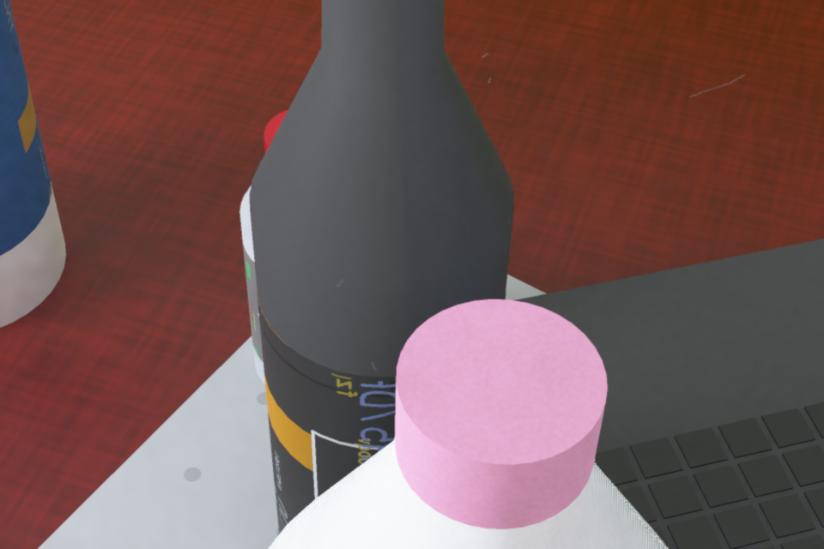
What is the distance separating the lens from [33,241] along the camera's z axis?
60.1 centimetres

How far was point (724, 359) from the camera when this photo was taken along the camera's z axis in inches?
23.37

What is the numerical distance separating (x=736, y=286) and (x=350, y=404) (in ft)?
0.859

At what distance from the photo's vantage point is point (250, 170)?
68.5cm

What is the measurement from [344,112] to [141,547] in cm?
24.5

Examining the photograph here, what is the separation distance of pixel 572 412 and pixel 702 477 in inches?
14.58

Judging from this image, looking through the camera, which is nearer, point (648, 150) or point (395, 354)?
point (395, 354)

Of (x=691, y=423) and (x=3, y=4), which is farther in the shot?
(x=691, y=423)

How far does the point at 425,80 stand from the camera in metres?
0.361

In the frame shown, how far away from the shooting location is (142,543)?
1.776ft

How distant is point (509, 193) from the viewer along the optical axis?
0.403 m

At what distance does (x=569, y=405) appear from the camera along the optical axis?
198mm

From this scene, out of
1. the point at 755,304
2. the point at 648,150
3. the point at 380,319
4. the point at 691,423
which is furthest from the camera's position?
the point at 648,150

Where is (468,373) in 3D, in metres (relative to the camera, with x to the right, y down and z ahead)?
(0.008, 0.014, 0.202)

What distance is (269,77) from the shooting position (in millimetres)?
733

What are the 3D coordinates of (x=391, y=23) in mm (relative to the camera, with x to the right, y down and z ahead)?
(-5, -61, 344)

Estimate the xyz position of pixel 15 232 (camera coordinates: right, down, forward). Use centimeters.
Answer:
(-16.4, -1.7, 58.8)

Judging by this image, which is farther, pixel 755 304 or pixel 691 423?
pixel 755 304

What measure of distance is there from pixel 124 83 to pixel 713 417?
34.8cm

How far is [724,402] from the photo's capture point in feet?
1.896

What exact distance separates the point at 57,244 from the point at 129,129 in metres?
0.099

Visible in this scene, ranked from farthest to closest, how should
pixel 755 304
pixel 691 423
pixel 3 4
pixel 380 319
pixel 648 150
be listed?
pixel 648 150 → pixel 755 304 → pixel 691 423 → pixel 3 4 → pixel 380 319

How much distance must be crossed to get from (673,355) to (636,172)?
126 millimetres
